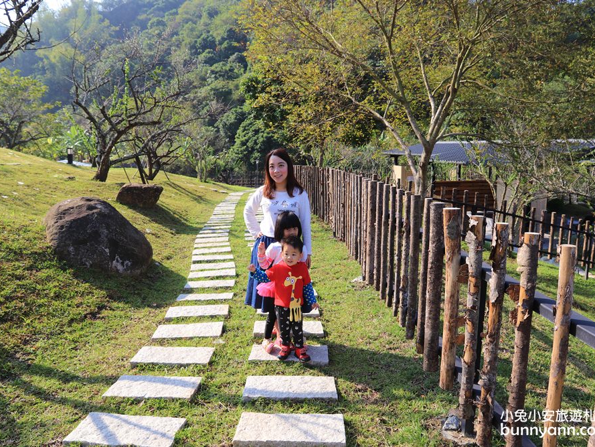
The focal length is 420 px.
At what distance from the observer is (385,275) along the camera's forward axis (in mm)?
4595

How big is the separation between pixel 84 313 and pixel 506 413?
13.4 ft

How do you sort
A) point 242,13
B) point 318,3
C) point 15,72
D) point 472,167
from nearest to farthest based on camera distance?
1. point 318,3
2. point 242,13
3. point 472,167
4. point 15,72

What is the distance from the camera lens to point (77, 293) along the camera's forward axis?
481 cm

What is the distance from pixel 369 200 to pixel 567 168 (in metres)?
5.48

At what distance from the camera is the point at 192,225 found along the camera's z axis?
35.1 ft

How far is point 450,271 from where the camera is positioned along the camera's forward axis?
8.21 ft

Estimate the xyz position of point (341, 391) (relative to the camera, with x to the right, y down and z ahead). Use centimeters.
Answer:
(31, 120, 303)

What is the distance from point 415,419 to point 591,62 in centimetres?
644

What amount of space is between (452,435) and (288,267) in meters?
1.56

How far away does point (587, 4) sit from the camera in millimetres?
6098

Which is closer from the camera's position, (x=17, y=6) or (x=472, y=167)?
(x=17, y=6)

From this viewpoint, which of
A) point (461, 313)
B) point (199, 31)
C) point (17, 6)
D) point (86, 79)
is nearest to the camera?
point (17, 6)

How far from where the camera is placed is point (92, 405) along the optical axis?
9.53 ft

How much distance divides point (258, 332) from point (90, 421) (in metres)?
1.63

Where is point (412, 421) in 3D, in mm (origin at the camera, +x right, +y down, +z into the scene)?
(726, 1246, 2662)

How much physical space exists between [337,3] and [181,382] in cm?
749

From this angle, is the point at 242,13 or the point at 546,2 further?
the point at 242,13

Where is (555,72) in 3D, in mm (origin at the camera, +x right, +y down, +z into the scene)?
(4108, -2402, 6742)

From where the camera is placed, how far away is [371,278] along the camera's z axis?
206 inches

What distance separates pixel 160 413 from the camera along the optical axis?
9.15ft

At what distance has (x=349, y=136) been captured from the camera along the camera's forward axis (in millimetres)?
13924

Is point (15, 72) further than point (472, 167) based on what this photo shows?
Yes
